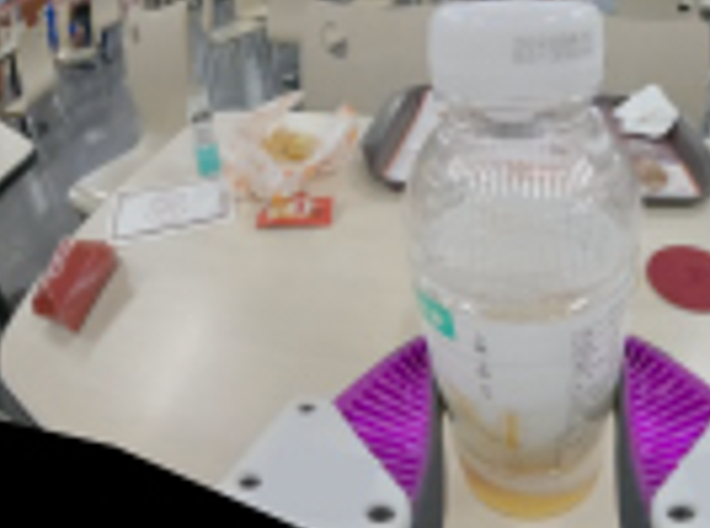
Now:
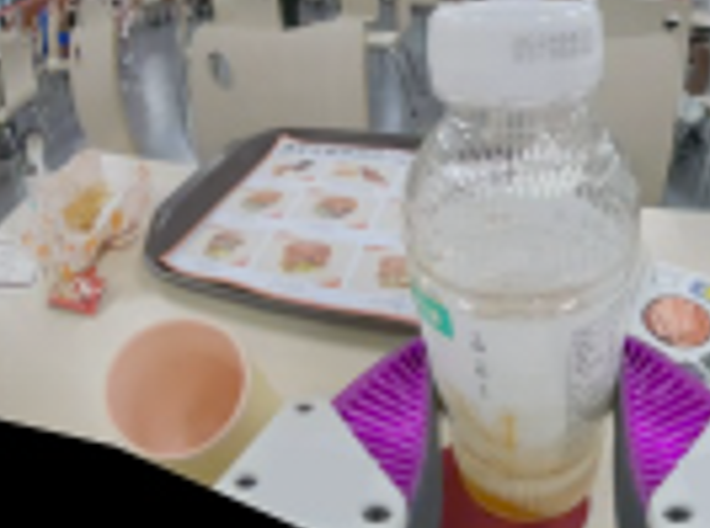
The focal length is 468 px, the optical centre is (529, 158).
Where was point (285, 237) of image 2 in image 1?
hidden
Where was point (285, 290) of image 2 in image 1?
hidden
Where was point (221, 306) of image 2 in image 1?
hidden
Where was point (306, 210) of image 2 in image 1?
hidden
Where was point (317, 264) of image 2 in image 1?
hidden
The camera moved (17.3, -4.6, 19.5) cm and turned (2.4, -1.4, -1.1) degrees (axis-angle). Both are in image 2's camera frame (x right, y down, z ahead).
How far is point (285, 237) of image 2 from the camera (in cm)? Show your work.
Match in image 1: hidden, so can't triangulate
Depth by eye ≈ 36.5 cm
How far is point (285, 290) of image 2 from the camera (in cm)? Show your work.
Match in image 1: hidden, so can't triangulate
Depth by eye ≈ 30.8 cm
